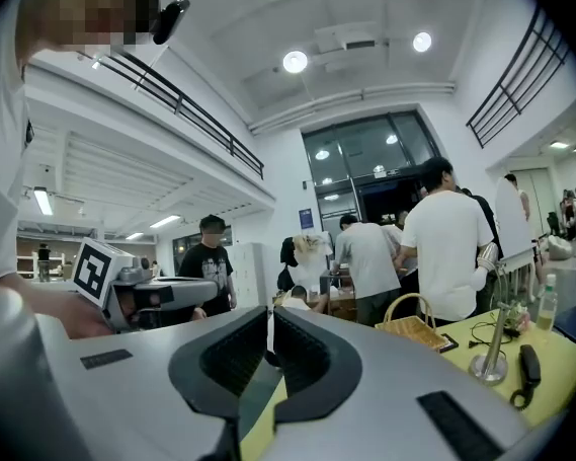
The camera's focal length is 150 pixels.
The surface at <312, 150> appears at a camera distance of 3820 millimetres.
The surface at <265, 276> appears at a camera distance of 3650 millimetres.
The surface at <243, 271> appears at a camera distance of 3399 millimetres.
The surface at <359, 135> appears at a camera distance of 3514 millimetres.
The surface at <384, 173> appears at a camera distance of 3213 millimetres.
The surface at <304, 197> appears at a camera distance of 3556 millimetres.
